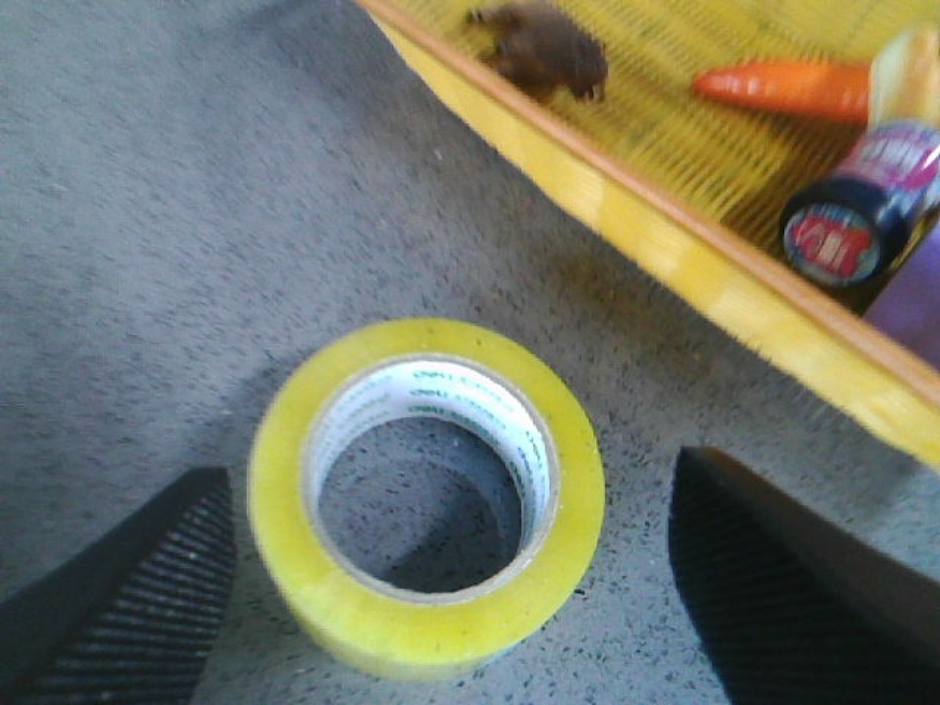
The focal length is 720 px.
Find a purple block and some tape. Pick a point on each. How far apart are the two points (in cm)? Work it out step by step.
Purple block: pixel (905, 309), depth: about 26.8 cm
Tape: pixel (464, 375), depth: about 24.7 cm
Offset across the image: about 16.3 cm
Depth offset = 26.8 - 24.7 = 2.1 cm
Distance = sqrt(offset across the image^2 + depth offset^2) = sqrt(16.3^2 + 2.1^2) = 16.4 cm
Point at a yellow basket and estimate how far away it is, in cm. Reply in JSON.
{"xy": [680, 176], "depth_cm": 35.6}
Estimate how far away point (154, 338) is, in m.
0.287
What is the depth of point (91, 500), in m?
0.254
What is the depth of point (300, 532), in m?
0.203
